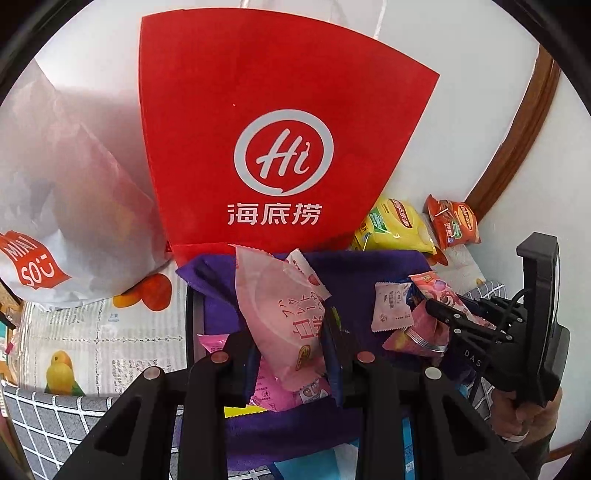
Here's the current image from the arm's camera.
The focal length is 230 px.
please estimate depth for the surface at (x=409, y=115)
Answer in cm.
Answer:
around 15.0 centimetres
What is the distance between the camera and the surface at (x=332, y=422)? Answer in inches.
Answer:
around 7.0 inches
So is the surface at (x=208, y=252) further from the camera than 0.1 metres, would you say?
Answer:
yep
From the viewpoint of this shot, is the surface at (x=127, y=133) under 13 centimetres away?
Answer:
nope
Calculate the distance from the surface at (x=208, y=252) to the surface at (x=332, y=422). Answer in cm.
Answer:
around 22.3 centimetres
